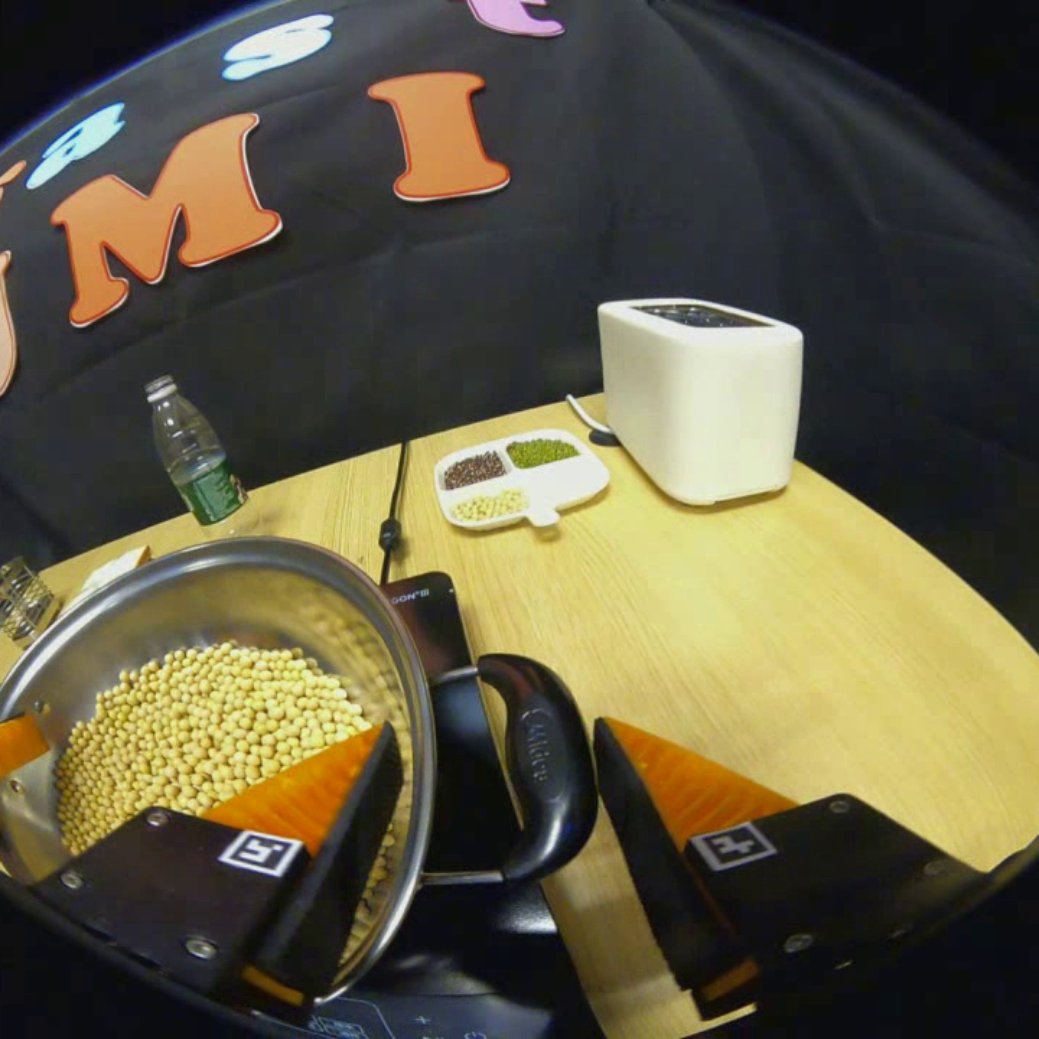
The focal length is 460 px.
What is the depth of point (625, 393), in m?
0.39
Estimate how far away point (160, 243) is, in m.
0.39
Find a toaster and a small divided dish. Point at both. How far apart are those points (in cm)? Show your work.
Toaster: pixel (700, 358), depth ≈ 26.3 cm
Small divided dish: pixel (566, 481), depth ≈ 41.1 cm
Gap in the image plane ≈ 10.4 cm
Depth gap = 41.1 - 26.3 = 14.8 cm
Distance = sqrt(gap in the image plane^2 + depth gap^2) = sqrt(10.4^2 + 14.8^2) = 18.1 cm
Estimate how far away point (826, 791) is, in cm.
14.3
